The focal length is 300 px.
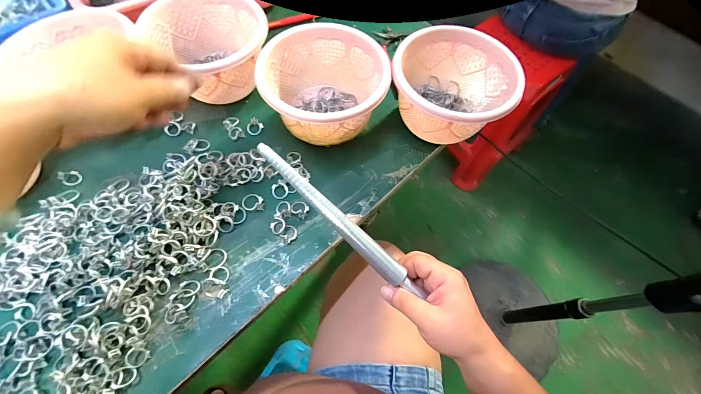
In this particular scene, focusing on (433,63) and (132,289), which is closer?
(132,289)

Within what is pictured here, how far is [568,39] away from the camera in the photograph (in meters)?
0.771

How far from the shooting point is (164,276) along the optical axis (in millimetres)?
306

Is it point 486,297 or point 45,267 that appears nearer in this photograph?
point 45,267

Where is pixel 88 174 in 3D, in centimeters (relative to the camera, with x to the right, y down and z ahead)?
(-32.2, -2.7, 36.8)

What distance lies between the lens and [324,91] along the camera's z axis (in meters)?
0.429

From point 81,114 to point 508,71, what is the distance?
1.334 ft

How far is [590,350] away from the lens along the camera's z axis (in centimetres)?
101.0

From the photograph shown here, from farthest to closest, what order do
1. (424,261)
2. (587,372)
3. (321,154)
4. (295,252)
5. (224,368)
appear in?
(587,372) > (224,368) > (321,154) > (295,252) > (424,261)

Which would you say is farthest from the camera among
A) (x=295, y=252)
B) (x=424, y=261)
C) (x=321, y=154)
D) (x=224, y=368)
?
(x=224, y=368)

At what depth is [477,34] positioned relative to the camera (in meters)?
0.366

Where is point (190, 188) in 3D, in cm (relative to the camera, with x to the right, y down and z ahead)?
(-18.6, -1.0, 34.9)

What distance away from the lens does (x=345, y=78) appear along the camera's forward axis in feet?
1.367

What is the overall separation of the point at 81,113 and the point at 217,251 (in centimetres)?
18.8

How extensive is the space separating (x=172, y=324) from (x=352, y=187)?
9.30 inches

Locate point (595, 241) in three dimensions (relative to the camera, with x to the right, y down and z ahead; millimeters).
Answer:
(939, 169, 1148)

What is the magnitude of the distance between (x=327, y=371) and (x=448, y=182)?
2.916 feet

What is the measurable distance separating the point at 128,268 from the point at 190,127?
0.187 m

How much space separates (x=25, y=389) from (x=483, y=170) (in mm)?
1190

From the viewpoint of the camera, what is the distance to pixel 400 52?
35.5 centimetres

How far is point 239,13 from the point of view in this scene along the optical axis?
1.332ft

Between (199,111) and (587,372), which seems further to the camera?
(587,372)

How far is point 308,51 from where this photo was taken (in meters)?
0.389
